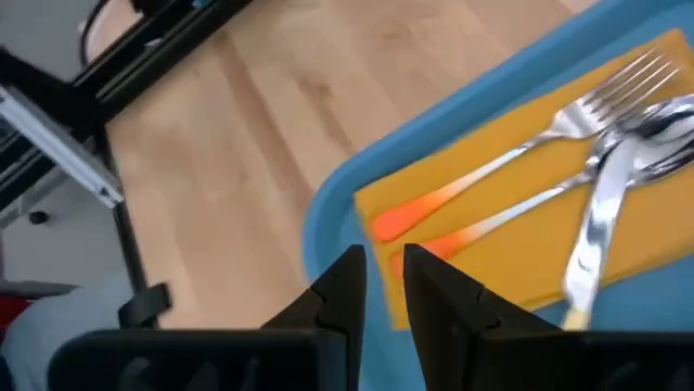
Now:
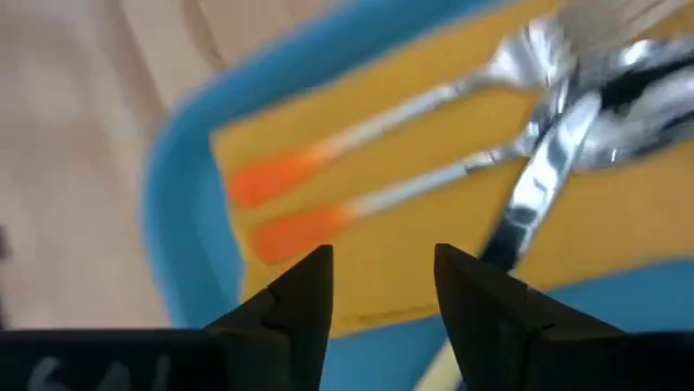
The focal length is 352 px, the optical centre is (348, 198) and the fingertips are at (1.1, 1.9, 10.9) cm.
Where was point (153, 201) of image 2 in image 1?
[313, 243]
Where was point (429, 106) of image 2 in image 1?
[513, 156]
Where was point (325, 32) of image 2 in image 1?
[434, 117]
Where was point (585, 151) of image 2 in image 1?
[634, 171]
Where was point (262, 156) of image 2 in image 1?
[394, 203]
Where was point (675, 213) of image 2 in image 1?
out of view
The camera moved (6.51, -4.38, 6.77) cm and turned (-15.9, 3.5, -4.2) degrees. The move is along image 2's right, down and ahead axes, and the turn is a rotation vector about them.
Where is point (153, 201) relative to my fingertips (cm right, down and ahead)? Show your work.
Same point in image 1: (313, 243)
Lens distortion: small
Without the rotation = (313, 243) rotated by (15.9, -3.5, 4.2) degrees = (291, 141)
Parallax in x = 291 - 153 = 138 px
Pixels from centre = 291 - 348 = -57 px
Depth = (focal length · move right - pixels from centre · move ahead) / parallax = (352 · 6.51 - (-57) · 6.77) / 138 = (2291.52 - (-385.89)) / 138 = 2677.41 / 138 = 19.4 cm
Right of the camera ≈ -10.9 cm
Down from the camera ≈ 0.1 cm
Offset = (right, down, depth) - fingertips = (-10.9, 0.1, 19.4) - (1.1, 1.9, 10.9) = (-12.0, -1.8, 8.5) cm
If I closed now, would that point be between the fingertips? no
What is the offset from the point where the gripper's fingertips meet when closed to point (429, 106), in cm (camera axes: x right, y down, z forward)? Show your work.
Same point in image 1: (513, 156)
Lens distortion: small
Without the rotation = (513, 156) rotated by (15.9, -3.5, 4.2) degrees = (504, 66)
Parallax in x = 504 - 429 = 75 px
Pixels from centre = 504 - 348 = 156 px
Depth = (focal length · move right - pixels from centre · move ahead) / parallax = (352 · 6.51 - 156 · 6.77) / 75 = (2291.52 - 1056.12) / 75 = 1235.4 / 75 = 16.5 cm
Right of the camera = (x - centre x) · depth / focal length = (429 - 348) · 16.5 / 352 = 3.8 cm
Down from the camera = (y - centre y) · depth / focal length = (106 - 198) · 16.5 / 352 = -4.3 cm
Offset = (right, down, depth) - fingertips = (3.8, -4.3, 16.5) - (1.1, 1.9, 10.9) = (2.7, -6.2, 5.6) cm
If I closed now, would that point be between the fingertips? no
